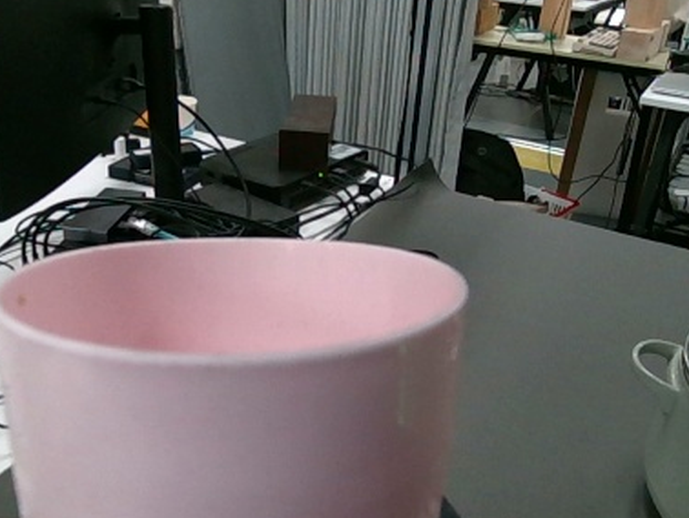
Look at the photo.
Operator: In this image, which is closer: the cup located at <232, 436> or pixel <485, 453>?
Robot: cup located at <232, 436>
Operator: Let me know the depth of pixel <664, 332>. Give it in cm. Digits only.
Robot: 87.5
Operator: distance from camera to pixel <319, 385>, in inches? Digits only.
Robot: 3.2
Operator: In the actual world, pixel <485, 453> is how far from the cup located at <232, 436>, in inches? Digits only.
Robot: 24.4
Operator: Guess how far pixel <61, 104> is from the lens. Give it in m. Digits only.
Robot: 0.782
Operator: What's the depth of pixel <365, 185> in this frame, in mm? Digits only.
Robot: 1194
